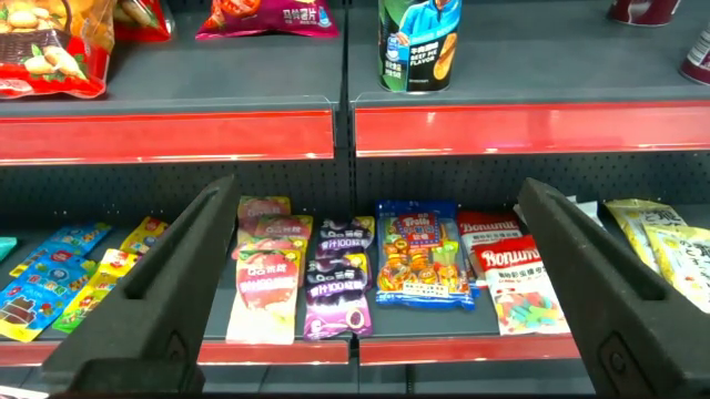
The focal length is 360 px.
Which is closest to the camera between the spot at pixel x=30, y=40 and the spot at pixel x=460, y=315?
The spot at pixel x=30, y=40.
Under 150 millimeters from the camera, the spot at pixel x=9, y=149?
No.
Depth check: which is nearer the camera, the spot at pixel x=54, y=176 or the spot at pixel x=396, y=113?
The spot at pixel x=396, y=113.
Tell me the distance from the viewpoint to the spot at pixel x=417, y=243.
Around 672 millimeters.
From where this photo was taken, how far away is the spot at pixel x=647, y=166?
Around 735 millimeters.
